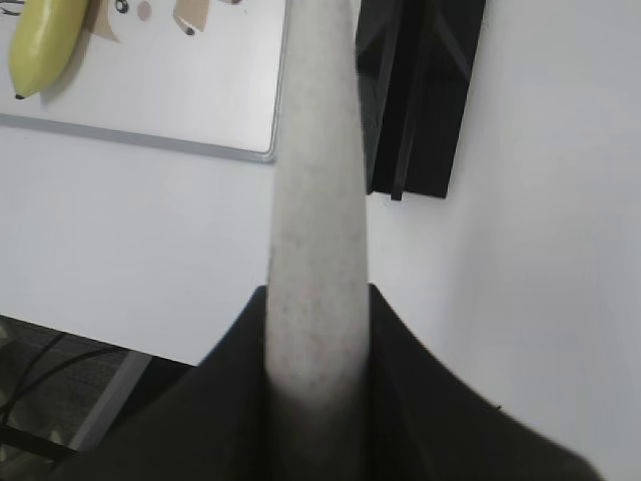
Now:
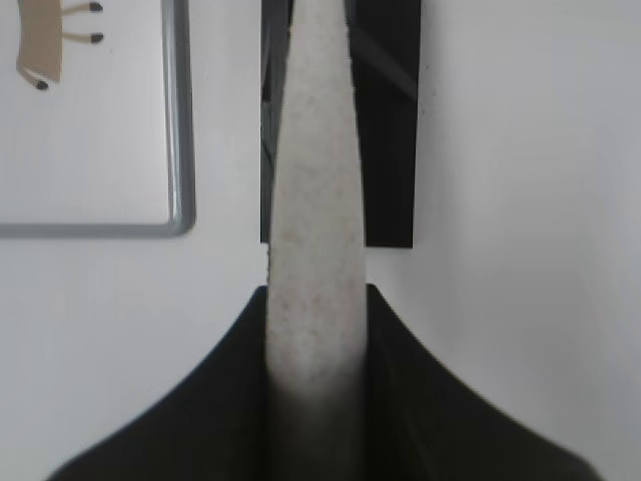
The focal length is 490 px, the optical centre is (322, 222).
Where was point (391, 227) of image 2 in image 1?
[430, 179]
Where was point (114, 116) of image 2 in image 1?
[239, 63]
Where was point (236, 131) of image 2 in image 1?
hidden
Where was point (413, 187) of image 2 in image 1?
[454, 151]
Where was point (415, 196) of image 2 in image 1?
[454, 159]
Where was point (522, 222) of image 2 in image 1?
[532, 191]
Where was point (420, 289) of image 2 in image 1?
[445, 230]
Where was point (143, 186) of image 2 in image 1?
[251, 119]
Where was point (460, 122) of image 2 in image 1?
[499, 107]
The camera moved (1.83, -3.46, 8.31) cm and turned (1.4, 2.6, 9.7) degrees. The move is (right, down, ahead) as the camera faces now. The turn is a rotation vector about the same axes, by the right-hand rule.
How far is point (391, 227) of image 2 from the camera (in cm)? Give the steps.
In image 1: (430, 179)
Lens distortion: small
With the camera's turn undone = (430, 179) rotated by (-1.4, -2.6, -9.7) degrees = (399, 176)
Disparity in y = 176 - 227 = -51 px
Pixels from centre = 176 - 222 = -46 px
Depth = (focal length * move down - pixels from centre * move ahead) / disparity = (490 * (-3.46) - (-46) * 8.31) / (-51) = (-1695.4 - (-382.26)) / (-51) = -1313.14 / (-51) = 25.7 cm
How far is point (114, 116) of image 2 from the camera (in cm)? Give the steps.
In image 1: (239, 63)
Lens distortion: small
With the camera's turn undone = (239, 63) rotated by (-1.4, -2.6, -9.7) degrees = (192, 93)
Disparity in x = 192 - 114 = 78 px
Pixels from centre = 192 - 322 = -130 px
Depth = (focal length * move right - pixels from centre * move ahead) / disparity = (490 * 1.83 - (-130) * 8.31) / 78 = (896.7 - (-1080.3)) / 78 = 1977 / 78 = 25.3 cm
